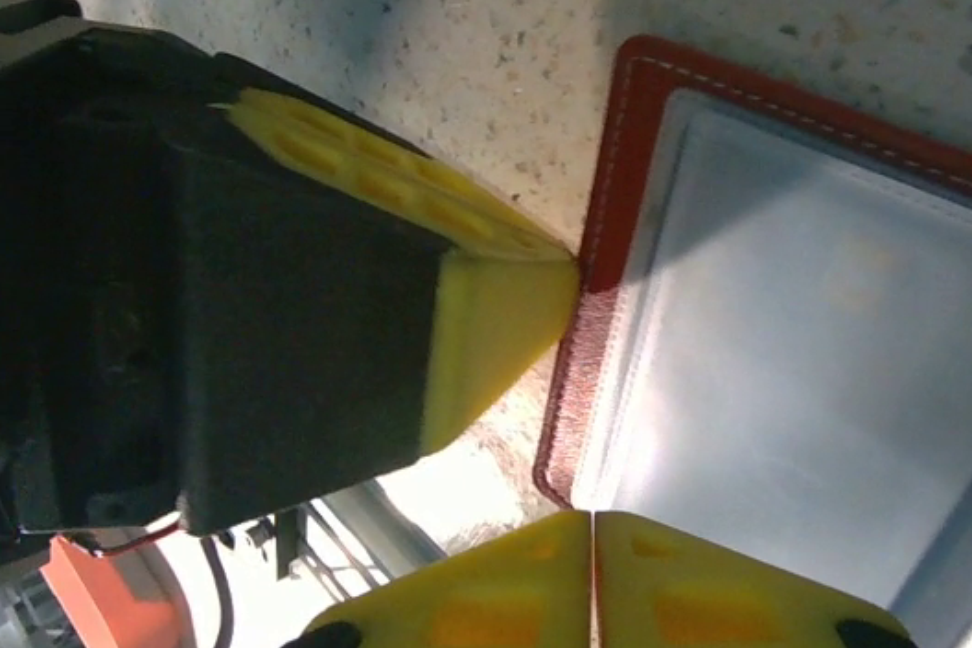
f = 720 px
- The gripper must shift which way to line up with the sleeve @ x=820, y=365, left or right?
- From what I can see, right.
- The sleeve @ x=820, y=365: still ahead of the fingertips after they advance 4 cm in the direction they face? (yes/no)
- no
